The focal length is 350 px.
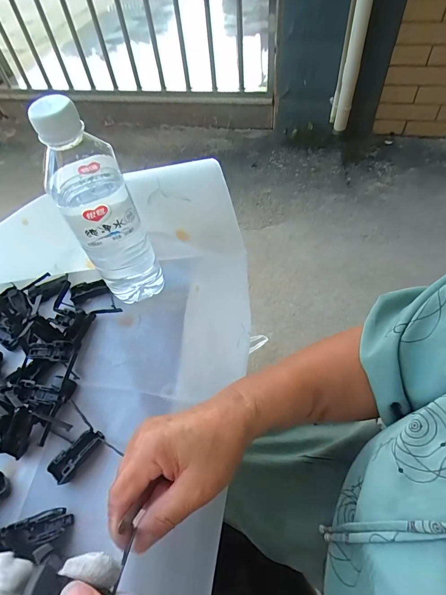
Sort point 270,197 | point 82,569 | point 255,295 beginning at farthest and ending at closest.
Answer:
point 270,197 → point 255,295 → point 82,569

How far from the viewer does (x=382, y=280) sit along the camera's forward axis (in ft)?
3.384

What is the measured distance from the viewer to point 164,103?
1619mm

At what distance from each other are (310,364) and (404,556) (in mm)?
145

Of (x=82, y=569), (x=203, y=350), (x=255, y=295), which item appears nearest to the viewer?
(x=82, y=569)

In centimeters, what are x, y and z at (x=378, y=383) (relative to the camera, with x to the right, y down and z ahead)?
(13.2, 7.3, 29.3)

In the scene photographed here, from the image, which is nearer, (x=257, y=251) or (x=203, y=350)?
(x=203, y=350)

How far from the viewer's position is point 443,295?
261 millimetres

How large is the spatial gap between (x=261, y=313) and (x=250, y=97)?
40.52 inches

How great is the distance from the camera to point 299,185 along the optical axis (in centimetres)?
132.3

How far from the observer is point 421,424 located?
223 millimetres

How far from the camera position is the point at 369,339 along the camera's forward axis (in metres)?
0.314

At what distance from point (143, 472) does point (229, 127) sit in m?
1.654

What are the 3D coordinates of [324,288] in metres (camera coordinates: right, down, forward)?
(0.306, -0.028, 1.042)

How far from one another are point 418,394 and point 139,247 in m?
0.282

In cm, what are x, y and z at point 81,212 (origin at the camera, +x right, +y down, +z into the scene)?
(-11.5, -6.9, 28.1)

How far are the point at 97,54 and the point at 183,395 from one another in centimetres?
167.0

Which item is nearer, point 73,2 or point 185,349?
point 185,349

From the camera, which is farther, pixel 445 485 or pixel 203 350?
pixel 203 350

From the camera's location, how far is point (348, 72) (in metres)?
1.022

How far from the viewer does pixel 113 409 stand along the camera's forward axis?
1.079ft

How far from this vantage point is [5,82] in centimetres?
172.8

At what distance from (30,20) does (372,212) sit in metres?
1.616
